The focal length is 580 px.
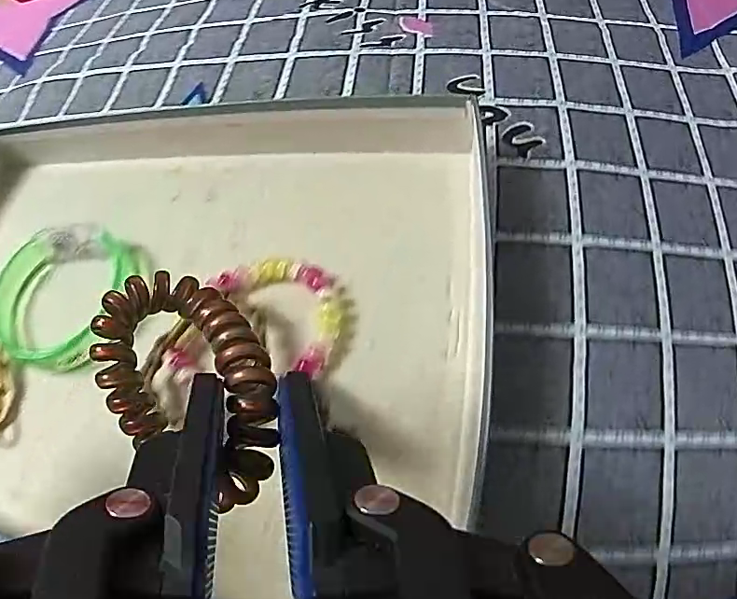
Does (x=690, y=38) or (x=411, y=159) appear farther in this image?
(x=690, y=38)

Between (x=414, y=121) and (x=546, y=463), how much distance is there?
0.157 metres

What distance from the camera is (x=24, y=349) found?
23.2 centimetres

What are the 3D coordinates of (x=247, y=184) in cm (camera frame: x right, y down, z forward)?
(-5.9, -5.7, 27.5)

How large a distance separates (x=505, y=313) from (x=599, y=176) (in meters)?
0.089

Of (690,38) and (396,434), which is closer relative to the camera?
(396,434)

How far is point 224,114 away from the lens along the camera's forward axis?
26.2 cm

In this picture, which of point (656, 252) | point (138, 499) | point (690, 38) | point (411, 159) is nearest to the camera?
point (138, 499)

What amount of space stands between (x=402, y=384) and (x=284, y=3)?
0.283 metres

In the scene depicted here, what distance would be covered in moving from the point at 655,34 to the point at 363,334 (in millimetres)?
271

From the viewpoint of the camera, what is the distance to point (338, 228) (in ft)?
0.840

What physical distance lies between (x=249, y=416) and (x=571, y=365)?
0.141 metres

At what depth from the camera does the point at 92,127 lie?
276 millimetres

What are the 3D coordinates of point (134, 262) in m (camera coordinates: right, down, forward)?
(-0.110, -0.017, 0.256)

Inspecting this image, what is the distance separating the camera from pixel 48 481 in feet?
0.675

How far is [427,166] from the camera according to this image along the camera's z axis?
26.8cm

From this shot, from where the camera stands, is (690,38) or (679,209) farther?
(690,38)

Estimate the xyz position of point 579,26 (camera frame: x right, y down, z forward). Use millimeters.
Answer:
(140, -163, 314)

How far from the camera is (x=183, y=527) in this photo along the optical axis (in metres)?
0.072

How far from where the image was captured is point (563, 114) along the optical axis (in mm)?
279

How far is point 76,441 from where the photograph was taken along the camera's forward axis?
0.214m

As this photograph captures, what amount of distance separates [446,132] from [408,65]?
7.6 cm

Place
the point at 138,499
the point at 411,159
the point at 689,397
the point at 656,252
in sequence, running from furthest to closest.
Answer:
the point at 411,159 → the point at 656,252 → the point at 689,397 → the point at 138,499
